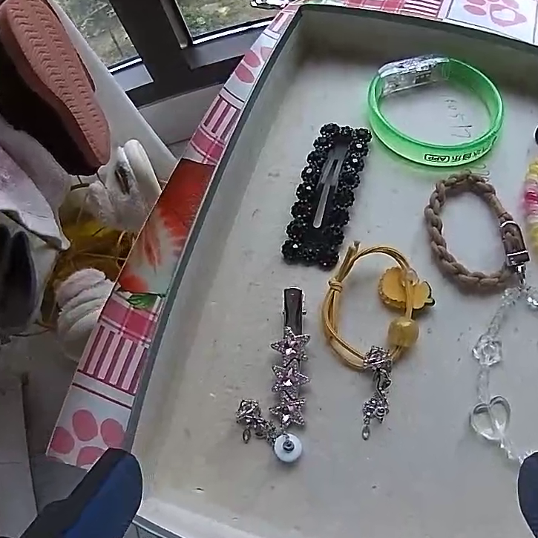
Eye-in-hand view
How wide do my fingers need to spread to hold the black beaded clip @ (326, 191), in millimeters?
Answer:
around 29mm
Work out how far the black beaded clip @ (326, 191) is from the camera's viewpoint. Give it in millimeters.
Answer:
around 225mm
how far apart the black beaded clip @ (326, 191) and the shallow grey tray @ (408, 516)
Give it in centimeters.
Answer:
around 16.2cm
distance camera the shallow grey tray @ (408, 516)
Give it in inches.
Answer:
around 7.6in
